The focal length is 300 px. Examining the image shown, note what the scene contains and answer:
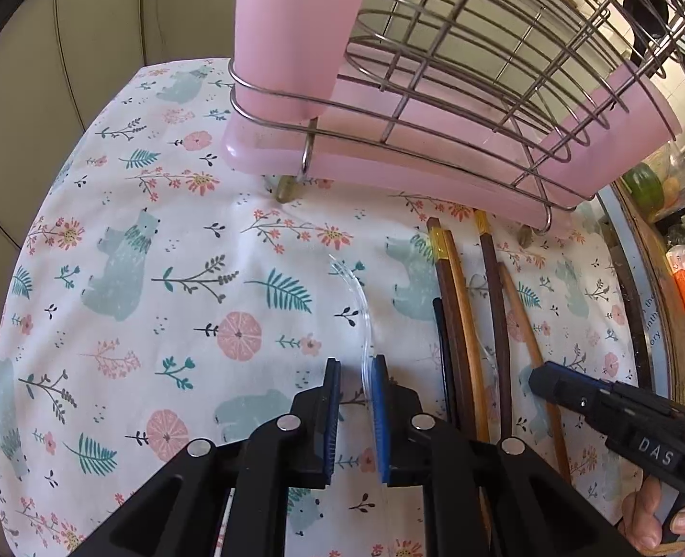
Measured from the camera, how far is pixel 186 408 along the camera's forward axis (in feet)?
0.344

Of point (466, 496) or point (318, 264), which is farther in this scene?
point (318, 264)

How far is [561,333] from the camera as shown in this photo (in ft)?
0.577

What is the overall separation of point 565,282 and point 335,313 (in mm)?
206

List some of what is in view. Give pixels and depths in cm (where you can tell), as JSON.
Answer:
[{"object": "desk", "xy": [139, 262], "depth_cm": 12.7}, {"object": "clear plastic spoon", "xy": [362, 310]}, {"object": "wire rack", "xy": [450, 71]}]

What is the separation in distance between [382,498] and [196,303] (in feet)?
0.409

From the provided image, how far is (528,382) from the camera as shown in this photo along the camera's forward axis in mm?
147

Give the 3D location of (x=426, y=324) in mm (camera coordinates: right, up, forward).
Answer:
(44, -24, 150)

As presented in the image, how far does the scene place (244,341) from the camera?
12.5 cm

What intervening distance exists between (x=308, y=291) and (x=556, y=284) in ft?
0.660

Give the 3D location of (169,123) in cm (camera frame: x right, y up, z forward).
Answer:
(-12.6, 11.4, 16.6)

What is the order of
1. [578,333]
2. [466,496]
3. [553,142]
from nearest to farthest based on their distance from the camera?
[466,496], [553,142], [578,333]

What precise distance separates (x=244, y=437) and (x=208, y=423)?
16 mm

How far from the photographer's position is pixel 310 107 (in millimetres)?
132

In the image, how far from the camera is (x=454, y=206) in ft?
0.622

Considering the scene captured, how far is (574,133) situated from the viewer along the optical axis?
11.1 centimetres

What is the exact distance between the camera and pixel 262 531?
41mm

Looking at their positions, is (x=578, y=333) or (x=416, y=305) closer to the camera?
(x=416, y=305)
